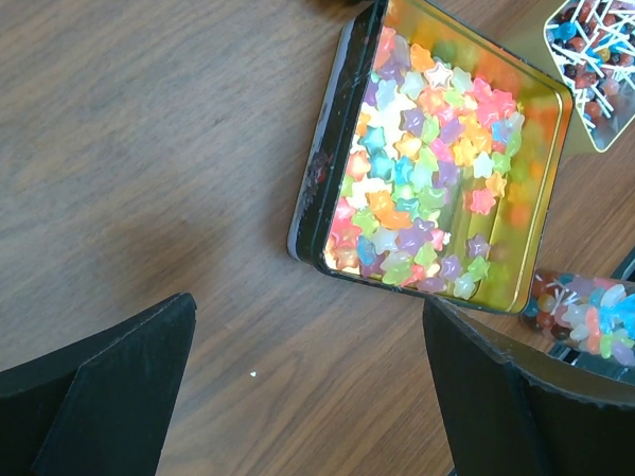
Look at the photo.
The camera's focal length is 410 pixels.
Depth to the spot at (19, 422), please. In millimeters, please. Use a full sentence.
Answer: The spot at (19, 422) has a depth from the camera of 65 millimeters.
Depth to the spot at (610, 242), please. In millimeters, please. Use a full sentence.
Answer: The spot at (610, 242) has a depth from the camera of 407 millimeters.
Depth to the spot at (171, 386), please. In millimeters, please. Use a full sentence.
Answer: The spot at (171, 386) has a depth from the camera of 127 millimeters.
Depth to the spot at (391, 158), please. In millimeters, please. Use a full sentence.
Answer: The spot at (391, 158) has a depth from the camera of 287 millimeters.
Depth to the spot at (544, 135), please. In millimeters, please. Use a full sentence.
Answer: The spot at (544, 135) has a depth from the camera of 305 millimeters.
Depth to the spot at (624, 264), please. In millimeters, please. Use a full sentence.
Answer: The spot at (624, 264) has a depth from the camera of 420 millimeters.
